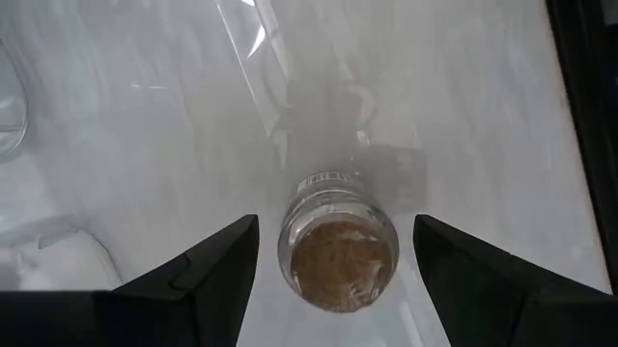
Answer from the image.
Q: how far are the fingertips from the small tan cork-topped jar?
Looks like 14 millimetres.
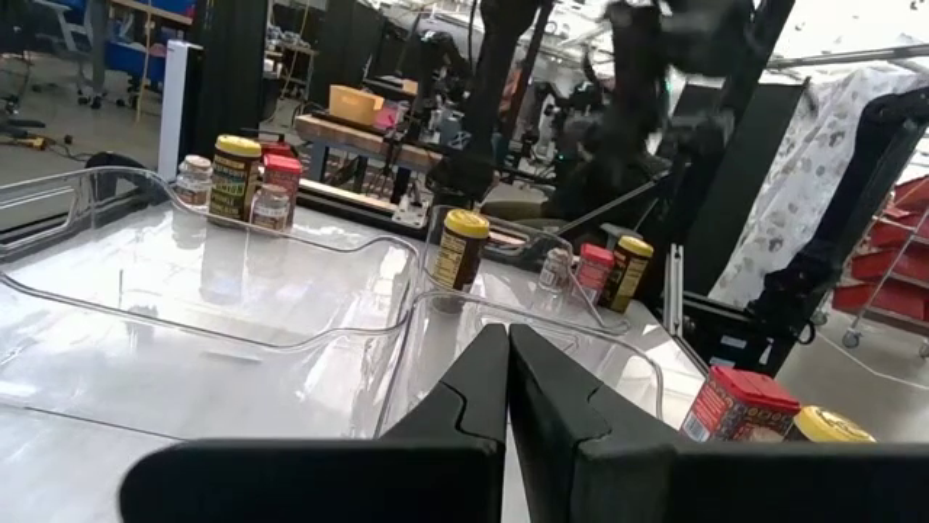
Q: how far are the fingertips from the red-lidded boxy spice container seen at column 743, row 408?
Looks like 353 millimetres.
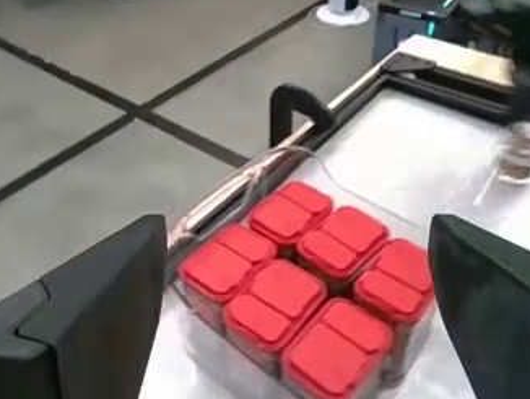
Q: how far are the fingertips from the red boxy spice container seen at column 272, row 308?
Looks like 254 millimetres.
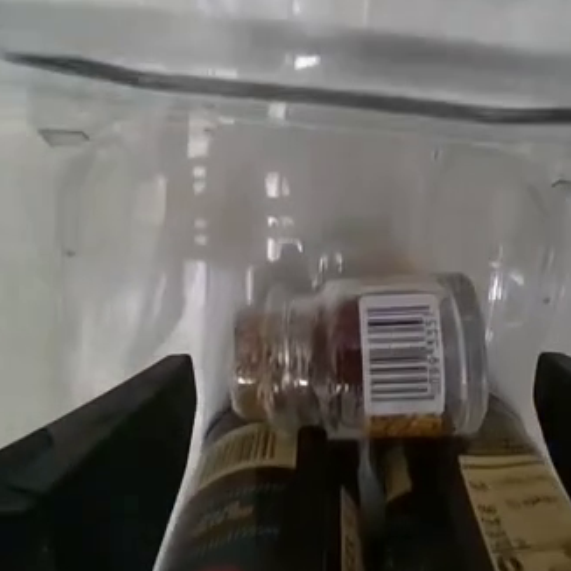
Q: how far are the fingertips from the small tan cork-topped jar?
Looks like 27 millimetres.
